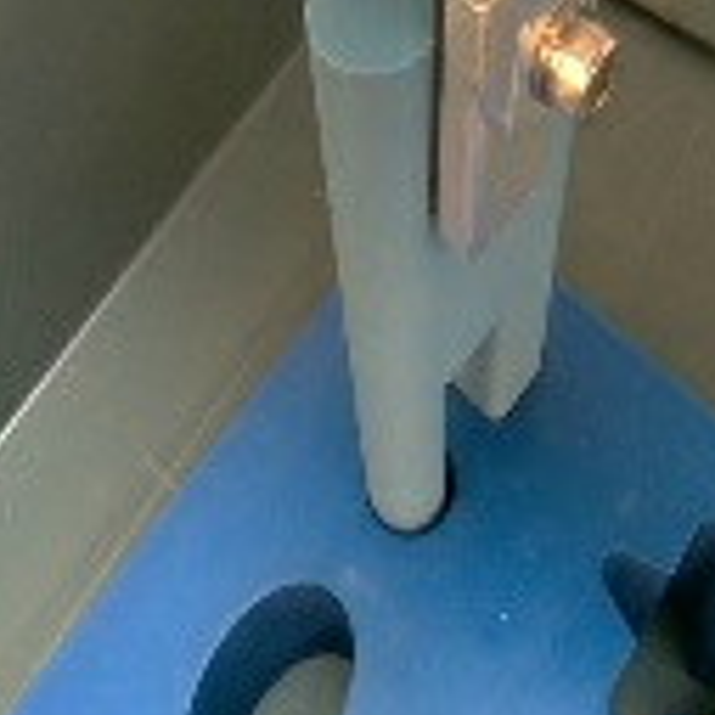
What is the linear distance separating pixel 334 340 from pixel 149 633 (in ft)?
0.24

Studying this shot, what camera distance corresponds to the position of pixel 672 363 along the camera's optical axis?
0.921ft

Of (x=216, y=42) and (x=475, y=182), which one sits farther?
(x=216, y=42)

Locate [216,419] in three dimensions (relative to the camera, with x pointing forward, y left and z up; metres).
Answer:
(0.290, 0.046, -0.015)

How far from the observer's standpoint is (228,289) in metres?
0.31

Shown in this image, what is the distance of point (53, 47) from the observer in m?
0.27

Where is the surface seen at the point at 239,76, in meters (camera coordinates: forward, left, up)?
(0.332, 0.045, 0.080)

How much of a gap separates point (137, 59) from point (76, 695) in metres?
0.16

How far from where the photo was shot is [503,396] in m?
0.21

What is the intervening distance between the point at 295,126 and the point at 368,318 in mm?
189

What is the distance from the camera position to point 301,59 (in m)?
0.34

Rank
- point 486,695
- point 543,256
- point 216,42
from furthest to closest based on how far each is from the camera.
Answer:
point 216,42, point 486,695, point 543,256

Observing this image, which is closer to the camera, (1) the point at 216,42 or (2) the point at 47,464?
(2) the point at 47,464

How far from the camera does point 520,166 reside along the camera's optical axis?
13.3cm

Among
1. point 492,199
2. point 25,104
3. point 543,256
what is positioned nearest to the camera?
point 492,199

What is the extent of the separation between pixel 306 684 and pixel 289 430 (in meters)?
0.06

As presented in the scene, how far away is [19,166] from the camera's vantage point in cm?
27.8

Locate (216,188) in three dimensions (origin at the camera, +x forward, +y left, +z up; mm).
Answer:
(325, 52, 47)

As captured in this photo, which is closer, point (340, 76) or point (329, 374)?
point (340, 76)

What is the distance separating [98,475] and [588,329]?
6.24 inches

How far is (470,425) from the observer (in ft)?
0.74

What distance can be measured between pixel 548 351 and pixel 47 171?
6.55 inches

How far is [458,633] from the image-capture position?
20.7 cm
